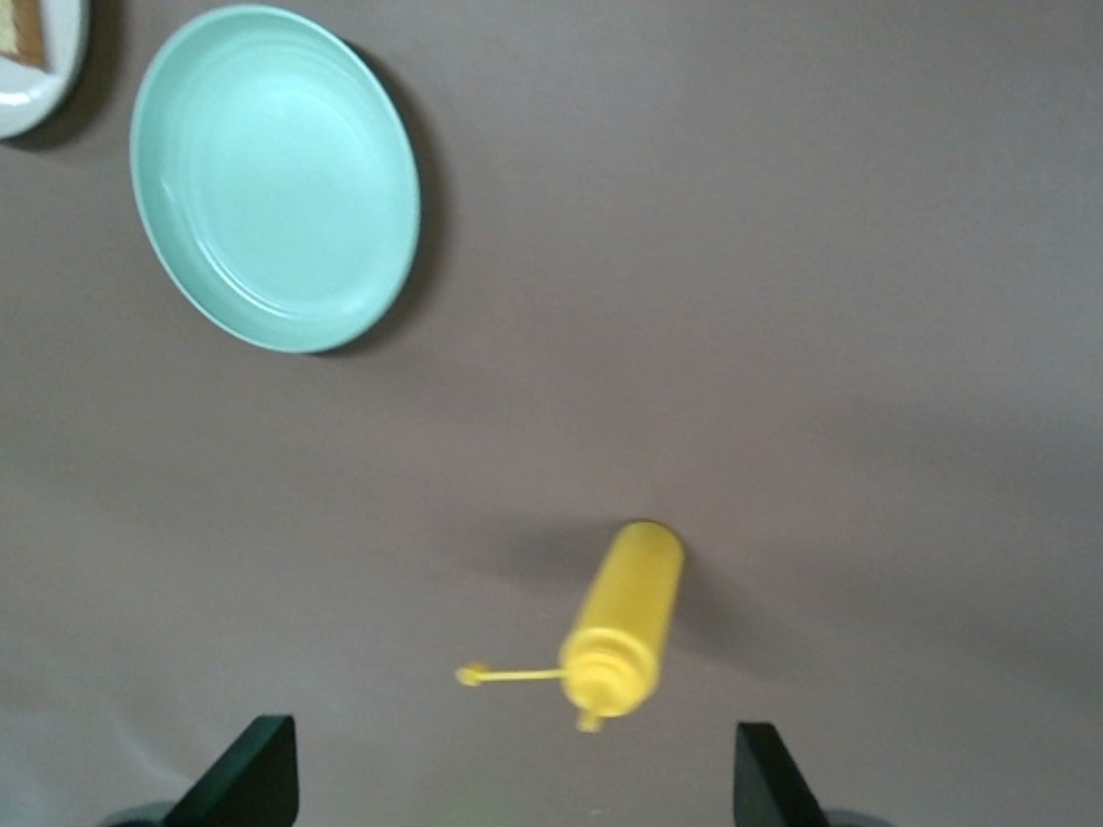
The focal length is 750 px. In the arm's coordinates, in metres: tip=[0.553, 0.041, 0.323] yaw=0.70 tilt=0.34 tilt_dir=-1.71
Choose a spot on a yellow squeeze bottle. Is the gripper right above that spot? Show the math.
Yellow squeeze bottle: pixel (612, 650)
Spot straight below the gripper: (681, 394)
Error right in the image ≈ -0.013 m
Error up in the image ≈ -0.093 m
Image right, in the arm's axes = (cos(yaw), sin(yaw)) = (cos(0.70), sin(0.70)) = (0.765, 0.644)
Image up, in the arm's axes = (-sin(yaw), cos(yaw)) = (-0.644, 0.765)
Move = error right × image right + error up × image up = -0.013 × (0.765, 0.644) + (-0.093) × (-0.644, 0.765) = (0.050, -0.080) m
Target = tip + move = (0.553, 0.041) + (0.050, -0.080) = (0.603, -0.039) m
Length of the move = √(0.050² + (-0.080)²) = 0.094 m
Lined up (within 0.02 m)? 0.094 ≥ 0.02, so no
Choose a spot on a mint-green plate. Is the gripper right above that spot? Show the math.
Mint-green plate: pixel (272, 168)
Spot straight below the gripper: (681, 394)
Error right in the image ≈ -0.262 m
Error up in the image ≈ 0.134 m
Image right, in the arm's axes = (cos(yaw), sin(yaw)) = (cos(0.70), sin(0.70)) = (0.765, 0.644)
Image up, in the arm's axes = (-sin(yaw), cos(yaw)) = (-0.644, 0.765)
Move = error right × image right + error up × image up = -0.262 × (0.765, 0.644) + 0.134 × (-0.644, 0.765) = (-0.287, -0.066) m
Target = tip + move = (0.553, 0.041) + (-0.287, -0.066) = (0.266, -0.025) m
Length of the move = √((-0.287)² + (-0.066)²) = 0.294 m
Lined up (within 0.02 m)? 0.294 ≥ 0.02, so no
